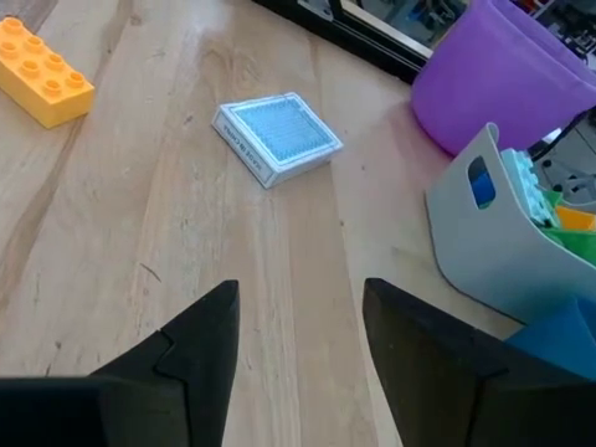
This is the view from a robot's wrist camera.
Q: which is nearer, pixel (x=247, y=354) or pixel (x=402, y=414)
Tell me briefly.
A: Pixel (x=402, y=414), I think.
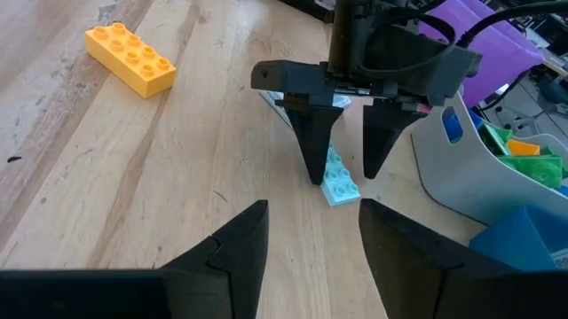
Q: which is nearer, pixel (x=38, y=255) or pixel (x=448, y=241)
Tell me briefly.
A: Pixel (x=448, y=241), I think.
